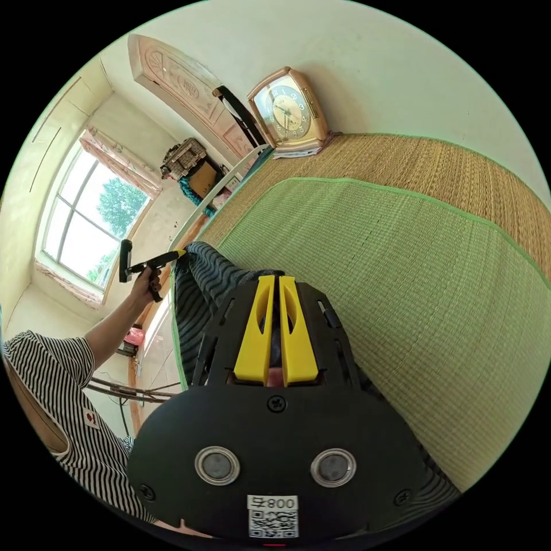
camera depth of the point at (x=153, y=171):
1.290 metres.
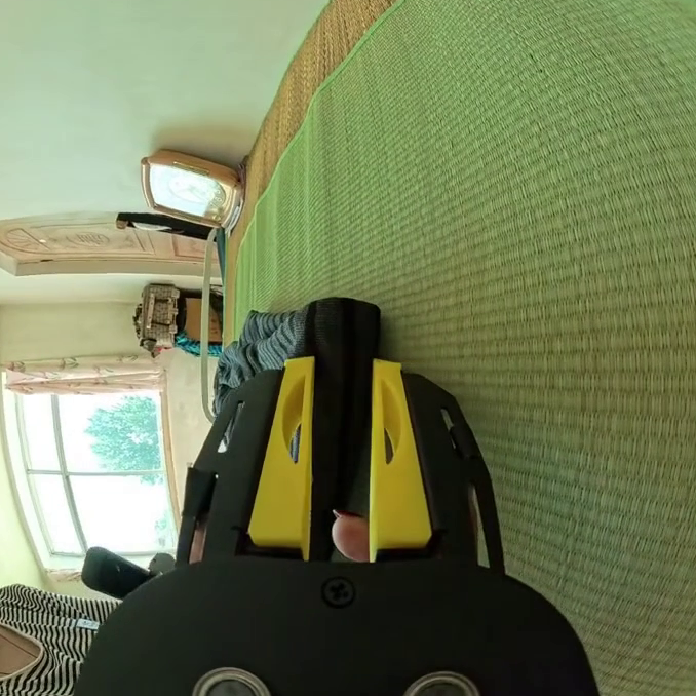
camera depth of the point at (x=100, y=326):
1.881 metres.
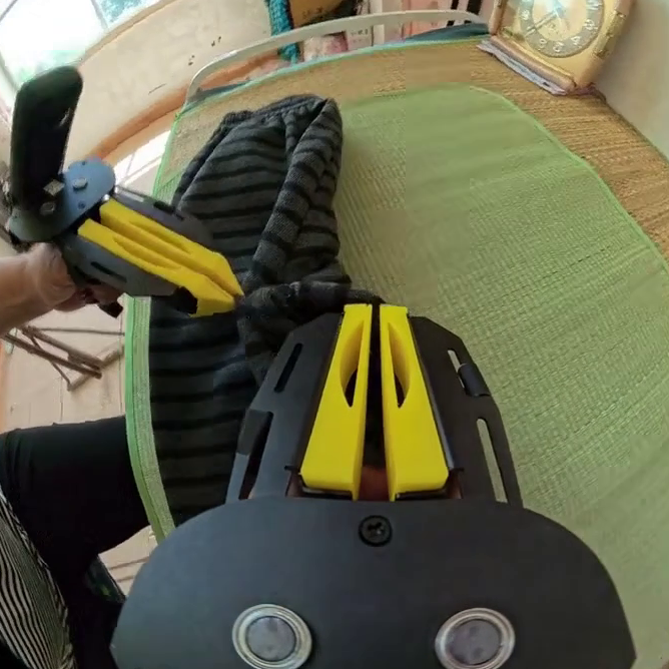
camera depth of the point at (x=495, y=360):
0.179 metres.
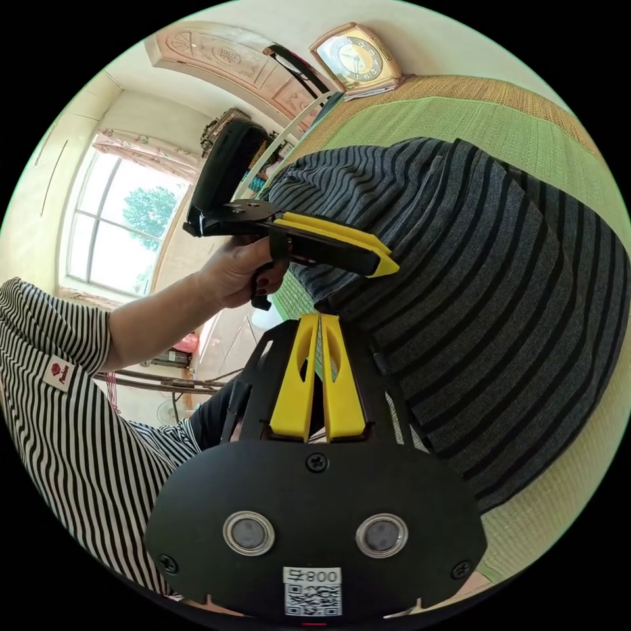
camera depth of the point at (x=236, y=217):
0.124 metres.
